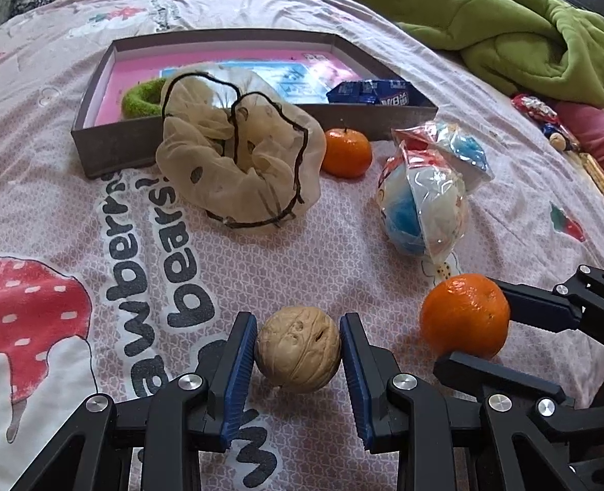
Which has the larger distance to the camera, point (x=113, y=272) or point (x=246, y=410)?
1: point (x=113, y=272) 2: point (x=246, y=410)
1
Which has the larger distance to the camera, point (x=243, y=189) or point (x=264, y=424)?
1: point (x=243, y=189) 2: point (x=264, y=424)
1
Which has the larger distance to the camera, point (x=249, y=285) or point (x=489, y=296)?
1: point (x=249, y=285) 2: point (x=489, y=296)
1
